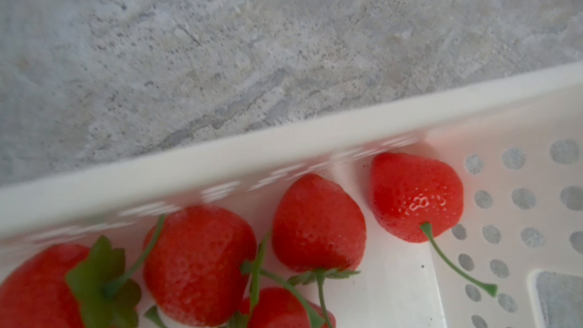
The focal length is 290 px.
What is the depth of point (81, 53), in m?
0.11
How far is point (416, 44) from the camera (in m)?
0.16
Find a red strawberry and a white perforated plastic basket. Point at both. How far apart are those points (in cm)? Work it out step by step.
Red strawberry: at (196, 281), depth: about 9.2 cm
White perforated plastic basket: at (540, 137), depth: about 9.6 cm
Offset in the image plane: about 12.2 cm
Depth offset = 9.6 - 9.2 = 0.4 cm
Distance = sqrt(offset in the image plane^2 + depth offset^2) = sqrt(12.2^2 + 0.4^2) = 12.2 cm
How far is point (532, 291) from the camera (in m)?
0.11
